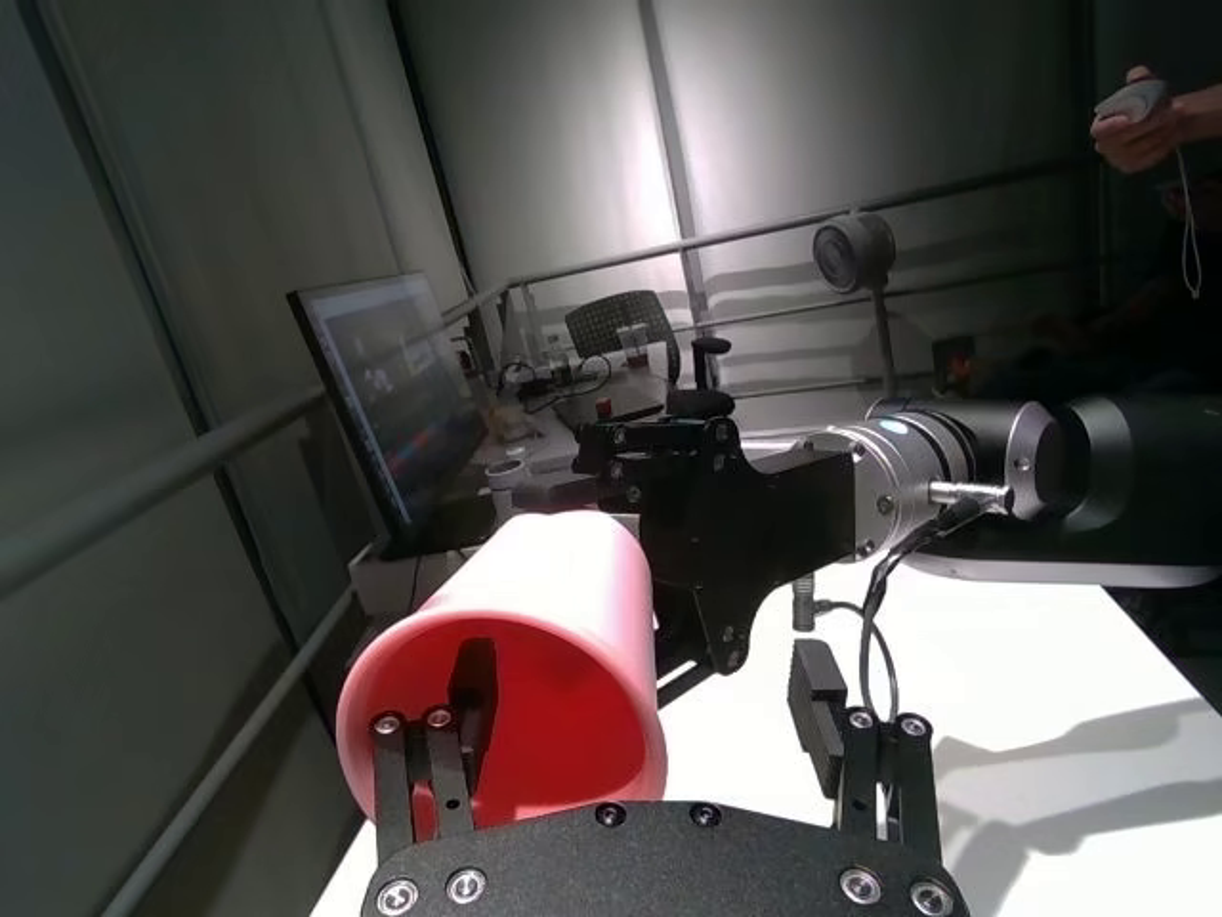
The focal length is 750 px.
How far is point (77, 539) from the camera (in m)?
0.706
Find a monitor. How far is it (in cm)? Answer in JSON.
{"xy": [375, 333], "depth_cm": 113.6}
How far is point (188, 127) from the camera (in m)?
1.384
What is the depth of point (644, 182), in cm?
308.9
